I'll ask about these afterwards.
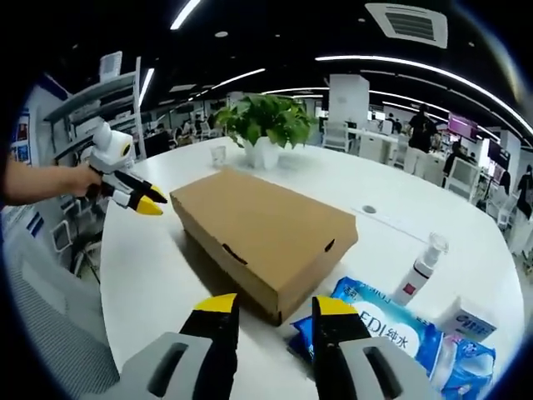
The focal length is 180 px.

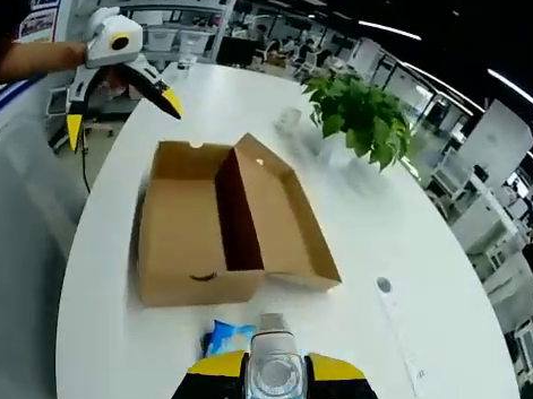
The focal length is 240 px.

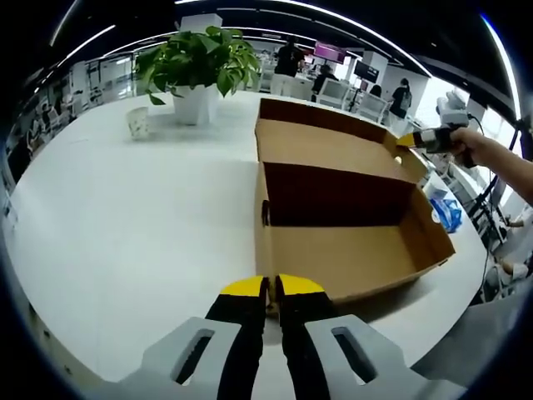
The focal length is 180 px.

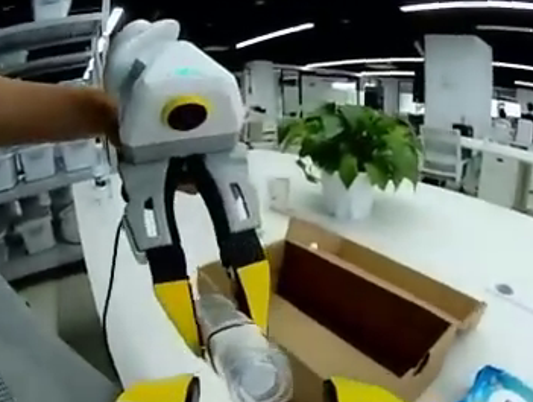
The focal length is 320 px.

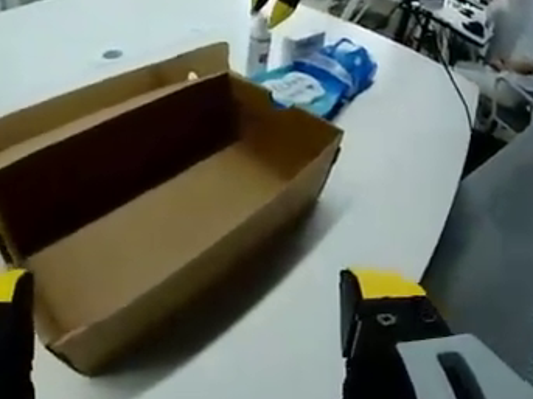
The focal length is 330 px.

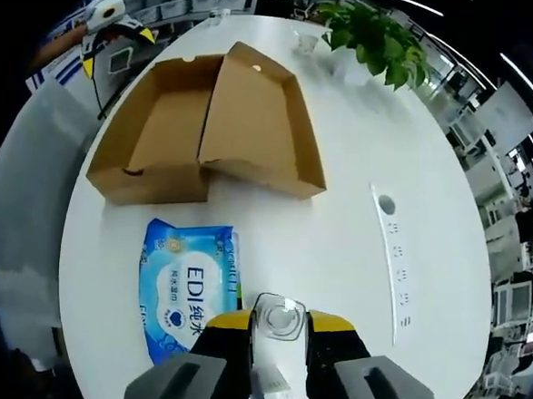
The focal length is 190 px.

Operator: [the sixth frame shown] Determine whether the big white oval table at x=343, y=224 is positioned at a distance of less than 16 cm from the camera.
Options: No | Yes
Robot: No
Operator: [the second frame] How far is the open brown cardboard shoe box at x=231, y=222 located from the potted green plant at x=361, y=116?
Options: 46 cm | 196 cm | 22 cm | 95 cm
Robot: 46 cm
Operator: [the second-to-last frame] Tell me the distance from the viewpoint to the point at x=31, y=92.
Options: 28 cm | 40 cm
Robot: 40 cm
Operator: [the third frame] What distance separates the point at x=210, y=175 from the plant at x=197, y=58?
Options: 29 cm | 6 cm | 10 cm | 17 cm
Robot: 29 cm
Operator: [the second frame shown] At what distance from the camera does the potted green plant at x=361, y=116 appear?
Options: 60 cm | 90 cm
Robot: 60 cm
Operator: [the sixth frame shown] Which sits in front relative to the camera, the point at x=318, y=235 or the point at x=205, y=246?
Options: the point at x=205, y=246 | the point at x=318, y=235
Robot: the point at x=205, y=246
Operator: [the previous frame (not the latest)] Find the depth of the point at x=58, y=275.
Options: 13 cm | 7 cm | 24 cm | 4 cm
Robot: 24 cm
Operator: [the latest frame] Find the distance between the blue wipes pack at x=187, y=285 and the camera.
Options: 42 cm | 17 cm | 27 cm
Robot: 17 cm
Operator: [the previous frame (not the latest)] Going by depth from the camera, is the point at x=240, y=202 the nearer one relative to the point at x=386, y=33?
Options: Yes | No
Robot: Yes
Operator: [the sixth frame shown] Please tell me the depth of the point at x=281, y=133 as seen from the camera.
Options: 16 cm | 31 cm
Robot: 31 cm
